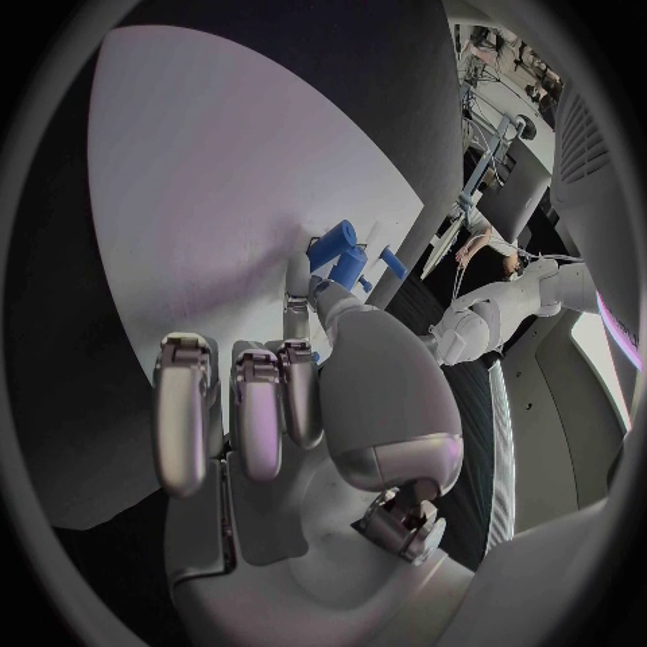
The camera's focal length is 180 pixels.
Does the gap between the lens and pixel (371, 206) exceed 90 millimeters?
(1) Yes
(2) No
1
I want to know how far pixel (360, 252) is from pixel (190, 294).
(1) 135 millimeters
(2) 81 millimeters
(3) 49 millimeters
1
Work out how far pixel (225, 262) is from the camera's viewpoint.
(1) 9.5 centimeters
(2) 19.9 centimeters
1
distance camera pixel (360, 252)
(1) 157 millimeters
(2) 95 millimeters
1
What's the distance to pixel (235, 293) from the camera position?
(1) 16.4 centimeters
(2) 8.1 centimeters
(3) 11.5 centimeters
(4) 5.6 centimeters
3
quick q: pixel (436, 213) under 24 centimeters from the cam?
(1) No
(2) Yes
1
